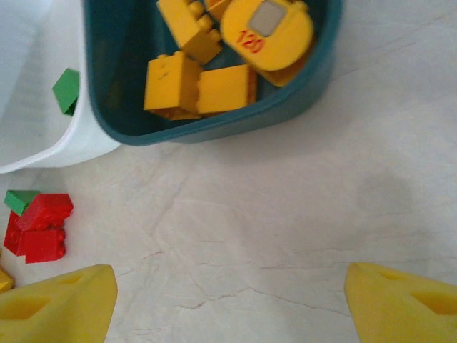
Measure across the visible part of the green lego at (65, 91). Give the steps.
Real span ~ 4.2 cm
Endpoints: (61, 109), (70, 69)
Span in the image = sqrt((70 - 61)**2 + (109 - 69)**2) = 41 px
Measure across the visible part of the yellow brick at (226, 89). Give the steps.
Real span ~ 4.2 cm
Endpoints: (199, 95), (257, 83)
Span in the image = sqrt((257 - 199)**2 + (95 - 83)**2) = 59 px
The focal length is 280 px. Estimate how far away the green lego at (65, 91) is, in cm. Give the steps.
Distance = focal length * real span / span in the image = 280 * 4.2 / 41 = 28.7 cm
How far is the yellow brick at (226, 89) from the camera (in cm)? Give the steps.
Distance = focal length * real span / span in the image = 280 * 4.2 / 59 = 19.9 cm
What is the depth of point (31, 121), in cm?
30.7
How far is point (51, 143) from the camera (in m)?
0.310
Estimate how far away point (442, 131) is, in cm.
15.1
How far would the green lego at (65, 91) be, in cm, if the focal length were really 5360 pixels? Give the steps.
Distance = focal length * real span / span in the image = 5360 * 4.2 / 41 = 549.1 cm
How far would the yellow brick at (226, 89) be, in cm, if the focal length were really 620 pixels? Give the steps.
Distance = focal length * real span / span in the image = 620 * 4.2 / 59 = 44.1 cm
